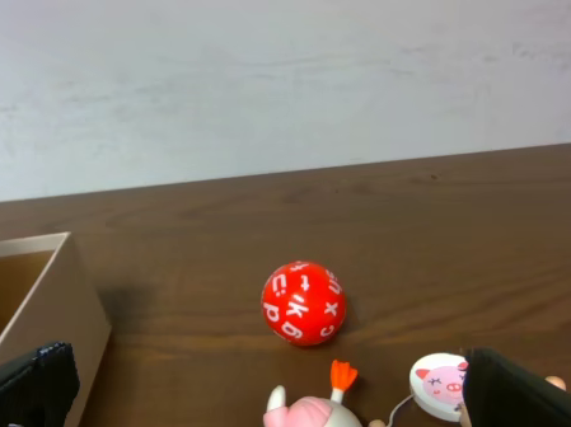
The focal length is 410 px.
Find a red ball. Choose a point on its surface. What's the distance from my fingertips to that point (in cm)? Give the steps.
Where the fingertips would meet: at (263, 378), depth ~ 9.5 cm
Red ball: at (303, 296), depth ~ 28.4 cm
Ahead = object depth - fingertip depth = 28.4 - 9.5 = 18.9 cm
Right of the fingertips ~ 2.7 cm
Down from the fingertips ~ 1.3 cm
Straight-line distance = sqrt(ahead**2 + right**2 + down**2) = sqrt(18.9**2 + 2.7**2 + 1.3**2) = 19.1 cm
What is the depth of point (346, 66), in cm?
53.7
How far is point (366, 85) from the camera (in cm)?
54.9
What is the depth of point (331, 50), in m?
0.527
